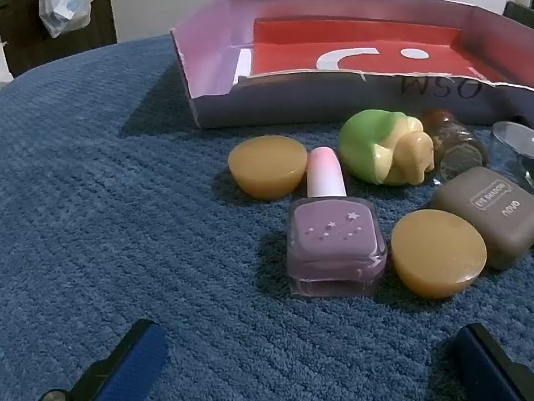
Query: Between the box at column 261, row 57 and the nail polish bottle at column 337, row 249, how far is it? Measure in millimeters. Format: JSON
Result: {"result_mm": 284}
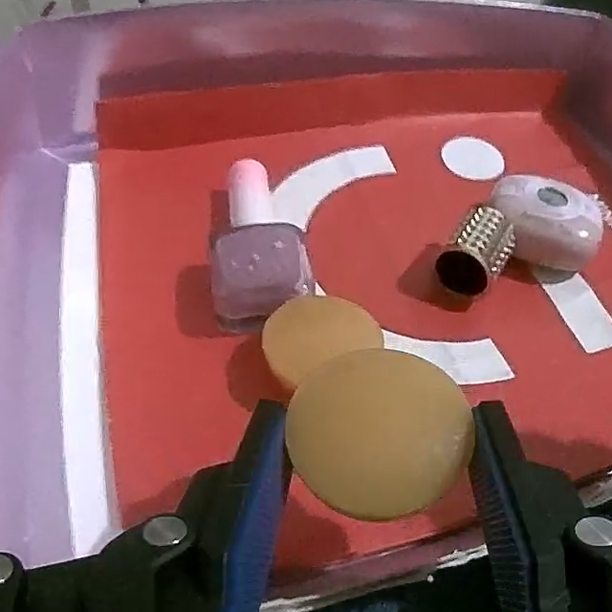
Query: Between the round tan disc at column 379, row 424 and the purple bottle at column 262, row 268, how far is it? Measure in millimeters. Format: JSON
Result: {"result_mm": 96}
